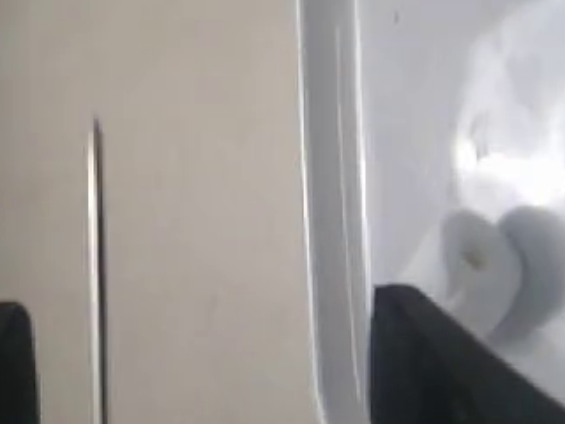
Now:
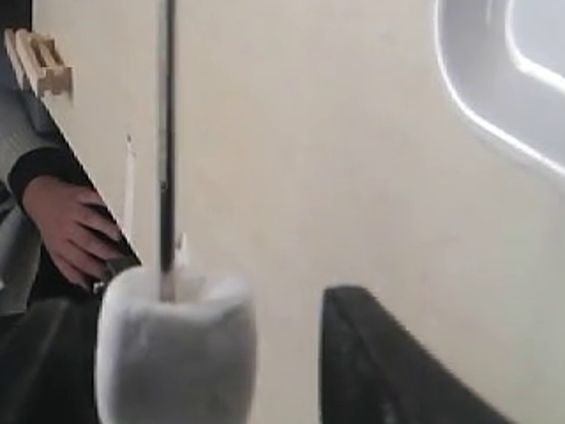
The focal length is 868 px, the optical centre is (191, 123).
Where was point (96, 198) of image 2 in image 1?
out of view
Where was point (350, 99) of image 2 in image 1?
out of view
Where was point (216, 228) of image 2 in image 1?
out of view
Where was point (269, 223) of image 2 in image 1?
out of view
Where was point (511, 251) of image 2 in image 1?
out of view
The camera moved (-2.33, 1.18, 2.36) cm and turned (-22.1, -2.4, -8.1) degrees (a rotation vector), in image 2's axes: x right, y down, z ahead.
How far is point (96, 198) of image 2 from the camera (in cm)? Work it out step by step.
Match in image 1: out of view, so can't triangulate
Depth ≈ 105.4 cm
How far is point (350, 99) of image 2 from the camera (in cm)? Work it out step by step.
Match in image 1: out of view, so can't triangulate
Depth ≈ 29.1 cm
